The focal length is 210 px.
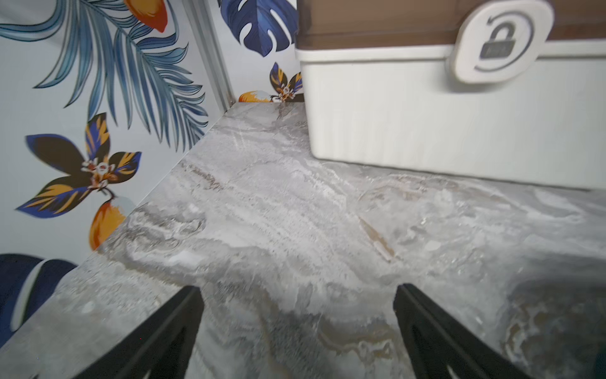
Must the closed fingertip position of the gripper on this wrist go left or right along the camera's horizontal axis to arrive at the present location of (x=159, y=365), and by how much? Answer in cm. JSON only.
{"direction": "left", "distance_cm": 4.3}

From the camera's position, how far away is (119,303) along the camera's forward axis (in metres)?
0.18

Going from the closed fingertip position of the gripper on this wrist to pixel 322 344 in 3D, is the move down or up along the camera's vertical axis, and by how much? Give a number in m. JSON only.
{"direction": "down", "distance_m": 0.059}

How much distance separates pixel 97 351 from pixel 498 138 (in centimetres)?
37.7

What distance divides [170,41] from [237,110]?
0.497 feet

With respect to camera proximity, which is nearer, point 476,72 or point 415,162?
point 476,72

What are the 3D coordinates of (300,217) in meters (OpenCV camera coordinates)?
(0.003, 0.040, 0.231)

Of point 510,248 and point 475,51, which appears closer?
point 475,51

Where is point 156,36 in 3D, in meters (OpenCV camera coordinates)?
(-0.215, -0.199, 0.319)

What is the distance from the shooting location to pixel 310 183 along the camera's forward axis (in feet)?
0.87

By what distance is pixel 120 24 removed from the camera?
27.1cm

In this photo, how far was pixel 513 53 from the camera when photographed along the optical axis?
0.15 metres

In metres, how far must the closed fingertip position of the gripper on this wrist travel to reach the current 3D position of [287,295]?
0.09

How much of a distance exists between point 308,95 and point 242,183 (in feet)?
0.44

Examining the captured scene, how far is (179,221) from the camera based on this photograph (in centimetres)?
24.7

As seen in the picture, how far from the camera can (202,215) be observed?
9.83 inches

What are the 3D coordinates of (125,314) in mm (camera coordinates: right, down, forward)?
(-146, 108, 179)

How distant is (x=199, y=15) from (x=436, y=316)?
0.52 m

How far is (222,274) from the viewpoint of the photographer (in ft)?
0.64

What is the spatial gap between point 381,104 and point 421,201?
10.7cm

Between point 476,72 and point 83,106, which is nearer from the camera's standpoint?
point 476,72

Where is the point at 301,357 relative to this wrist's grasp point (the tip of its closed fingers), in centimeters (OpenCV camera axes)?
(0.2, 6.5, 5.0)

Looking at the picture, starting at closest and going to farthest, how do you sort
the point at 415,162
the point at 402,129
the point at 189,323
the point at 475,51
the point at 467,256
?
the point at 189,323, the point at 475,51, the point at 467,256, the point at 402,129, the point at 415,162

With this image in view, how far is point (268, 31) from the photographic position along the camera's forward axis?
0.41 m

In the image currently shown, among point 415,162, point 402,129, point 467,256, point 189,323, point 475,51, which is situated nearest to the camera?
point 189,323

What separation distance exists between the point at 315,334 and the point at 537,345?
0.14 m

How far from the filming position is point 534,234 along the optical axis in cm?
19.1
